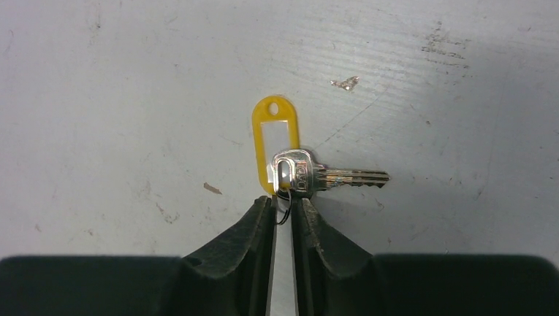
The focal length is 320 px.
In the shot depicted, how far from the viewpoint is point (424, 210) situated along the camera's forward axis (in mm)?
128

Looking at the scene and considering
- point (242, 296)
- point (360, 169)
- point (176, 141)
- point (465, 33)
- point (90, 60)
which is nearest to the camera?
point (242, 296)

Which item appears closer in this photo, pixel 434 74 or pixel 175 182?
pixel 434 74

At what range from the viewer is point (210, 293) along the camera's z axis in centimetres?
4.5

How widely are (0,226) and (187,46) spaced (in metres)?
0.278

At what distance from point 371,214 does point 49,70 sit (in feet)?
0.779

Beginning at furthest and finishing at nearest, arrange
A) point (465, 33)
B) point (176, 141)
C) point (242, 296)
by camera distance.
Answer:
point (176, 141) → point (465, 33) → point (242, 296)

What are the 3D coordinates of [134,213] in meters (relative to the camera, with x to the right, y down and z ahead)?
(-0.095, 0.037, 0.210)

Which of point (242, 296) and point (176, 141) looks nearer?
point (242, 296)

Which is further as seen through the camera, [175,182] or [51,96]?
[51,96]

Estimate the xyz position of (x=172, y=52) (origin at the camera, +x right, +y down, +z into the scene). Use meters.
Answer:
(-0.058, -0.058, 0.175)

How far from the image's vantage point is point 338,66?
135 millimetres

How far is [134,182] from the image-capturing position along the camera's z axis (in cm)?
20.5

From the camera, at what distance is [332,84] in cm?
13.8

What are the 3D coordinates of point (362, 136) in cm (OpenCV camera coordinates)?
(3.6, -0.9, 13.5)

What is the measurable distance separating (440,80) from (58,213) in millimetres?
281

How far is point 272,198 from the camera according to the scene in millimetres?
157

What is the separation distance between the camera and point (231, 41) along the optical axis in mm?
157

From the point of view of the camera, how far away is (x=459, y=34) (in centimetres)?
11.4

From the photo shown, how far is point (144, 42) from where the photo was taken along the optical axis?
0.183 meters

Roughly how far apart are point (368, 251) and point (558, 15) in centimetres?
11.1

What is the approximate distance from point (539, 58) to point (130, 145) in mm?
208

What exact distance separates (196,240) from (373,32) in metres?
0.146
